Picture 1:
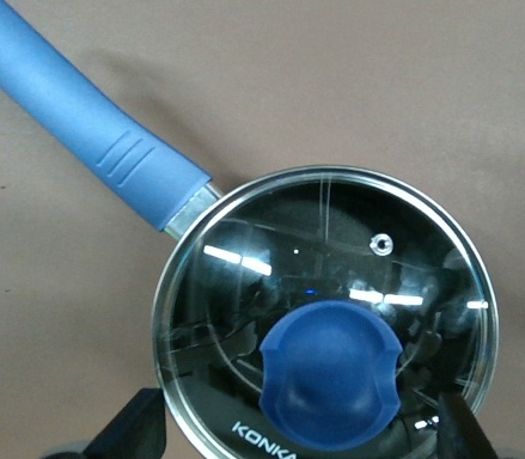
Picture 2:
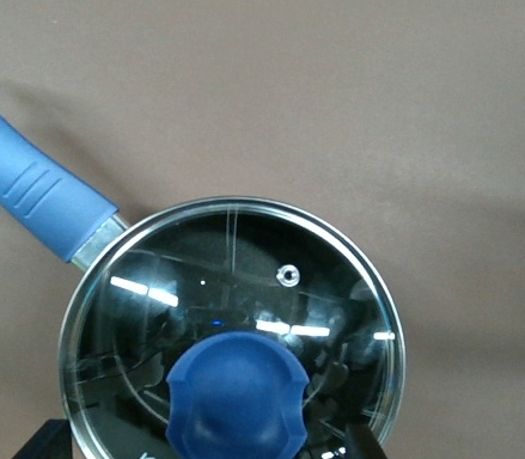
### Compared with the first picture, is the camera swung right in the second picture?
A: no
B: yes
B

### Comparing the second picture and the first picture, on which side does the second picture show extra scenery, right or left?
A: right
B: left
A

